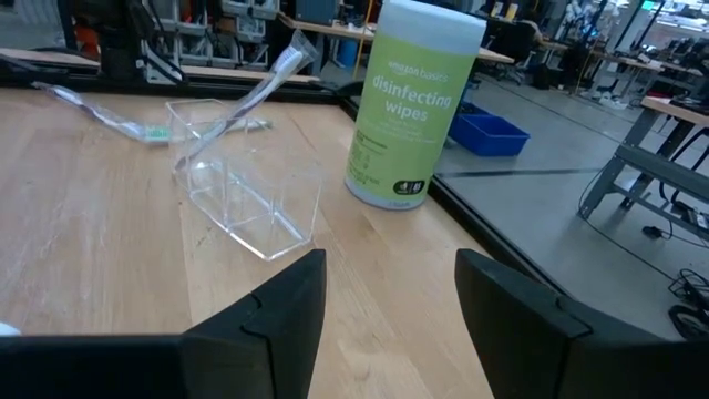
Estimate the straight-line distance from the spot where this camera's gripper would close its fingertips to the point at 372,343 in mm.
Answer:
178

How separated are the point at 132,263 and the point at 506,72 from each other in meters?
6.170

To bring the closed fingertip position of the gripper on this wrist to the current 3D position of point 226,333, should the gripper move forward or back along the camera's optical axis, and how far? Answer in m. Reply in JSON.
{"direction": "back", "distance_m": 0.051}

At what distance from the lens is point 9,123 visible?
410 millimetres

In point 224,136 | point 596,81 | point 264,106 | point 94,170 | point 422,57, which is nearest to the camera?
point 422,57

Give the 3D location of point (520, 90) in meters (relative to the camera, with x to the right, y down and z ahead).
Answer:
(2.456, -1.658, 5.312)

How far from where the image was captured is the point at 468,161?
2964 millimetres

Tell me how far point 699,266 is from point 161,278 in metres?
3.061

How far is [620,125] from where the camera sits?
4752 millimetres

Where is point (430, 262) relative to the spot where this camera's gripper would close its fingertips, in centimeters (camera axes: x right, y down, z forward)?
(6.4, 4.2, 24.9)

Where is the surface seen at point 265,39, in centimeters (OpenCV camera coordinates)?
(-53.6, -95.8, 210.5)

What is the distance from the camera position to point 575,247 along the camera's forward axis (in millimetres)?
2142

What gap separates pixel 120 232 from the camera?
305 millimetres

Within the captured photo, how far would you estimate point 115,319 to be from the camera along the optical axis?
0.237 meters

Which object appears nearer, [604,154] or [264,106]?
[264,106]

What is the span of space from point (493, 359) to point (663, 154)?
3.144 metres

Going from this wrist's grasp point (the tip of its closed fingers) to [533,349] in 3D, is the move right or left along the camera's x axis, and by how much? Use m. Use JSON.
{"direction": "right", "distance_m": 0.023}

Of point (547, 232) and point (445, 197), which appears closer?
point (445, 197)

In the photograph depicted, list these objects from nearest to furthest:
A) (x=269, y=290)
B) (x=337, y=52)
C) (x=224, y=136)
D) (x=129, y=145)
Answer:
(x=269, y=290) → (x=129, y=145) → (x=224, y=136) → (x=337, y=52)

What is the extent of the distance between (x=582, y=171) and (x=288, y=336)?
3871 mm

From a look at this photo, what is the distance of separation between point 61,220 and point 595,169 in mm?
4041

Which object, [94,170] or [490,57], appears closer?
[94,170]

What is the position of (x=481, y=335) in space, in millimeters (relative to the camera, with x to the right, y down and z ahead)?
(31, 33, 88)

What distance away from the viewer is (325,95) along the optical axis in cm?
68.9

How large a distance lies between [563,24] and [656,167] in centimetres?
398.7

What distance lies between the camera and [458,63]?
1.102 feet

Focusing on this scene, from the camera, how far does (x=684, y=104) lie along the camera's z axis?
1.986 m
